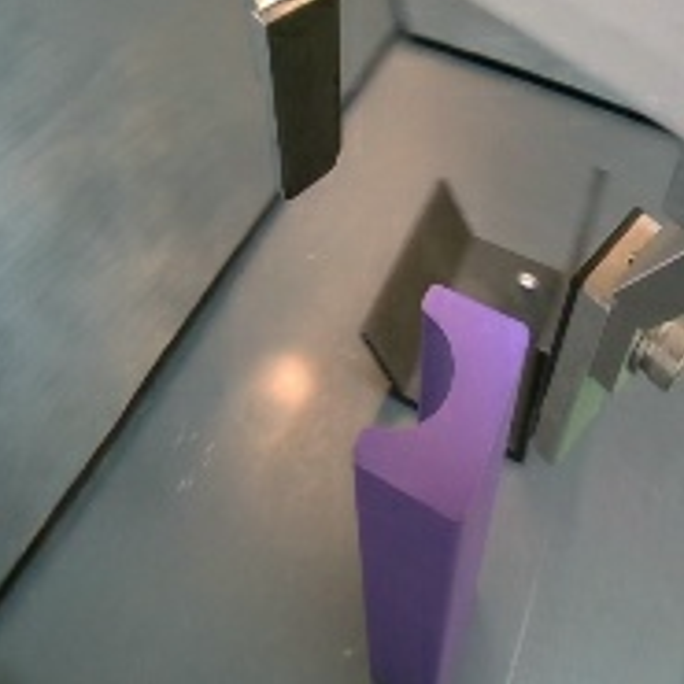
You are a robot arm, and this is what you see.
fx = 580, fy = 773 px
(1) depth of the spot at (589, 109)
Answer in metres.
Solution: Depth: 0.496 metres.
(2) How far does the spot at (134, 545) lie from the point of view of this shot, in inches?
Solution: Its depth is about 12.7 inches.
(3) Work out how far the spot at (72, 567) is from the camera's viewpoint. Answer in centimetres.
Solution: Roughly 31.8 centimetres.
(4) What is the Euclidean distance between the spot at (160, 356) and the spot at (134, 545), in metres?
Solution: roughly 0.097 metres
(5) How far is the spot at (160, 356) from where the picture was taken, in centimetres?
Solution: Looks like 38.1 centimetres.
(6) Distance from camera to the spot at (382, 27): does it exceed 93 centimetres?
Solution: Nope
